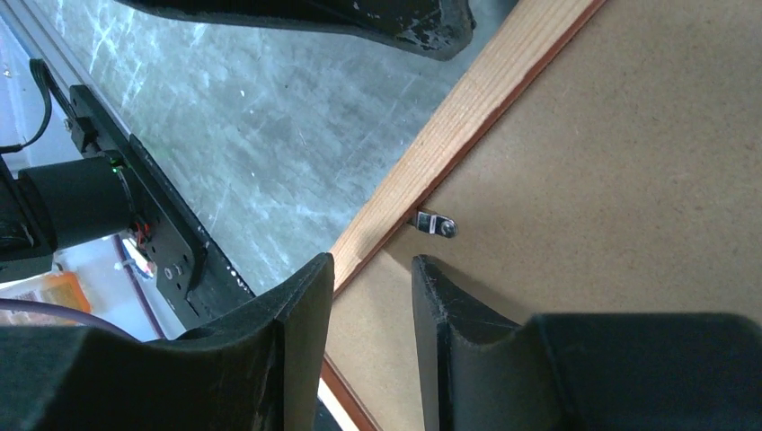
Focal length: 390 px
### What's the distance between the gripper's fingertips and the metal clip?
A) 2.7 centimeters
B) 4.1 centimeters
A

